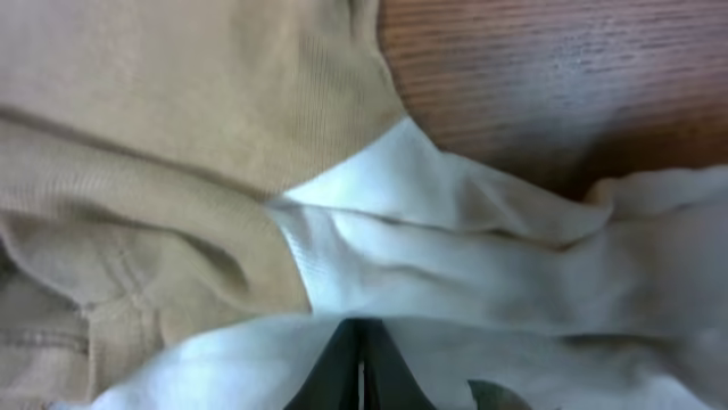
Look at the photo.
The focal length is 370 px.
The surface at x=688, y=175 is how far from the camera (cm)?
11.9

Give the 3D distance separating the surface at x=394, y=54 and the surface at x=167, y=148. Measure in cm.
6.0

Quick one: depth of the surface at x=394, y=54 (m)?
0.092

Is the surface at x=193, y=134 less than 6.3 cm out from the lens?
No.

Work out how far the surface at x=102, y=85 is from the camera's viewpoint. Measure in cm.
8.2

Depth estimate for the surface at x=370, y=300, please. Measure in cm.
10.0

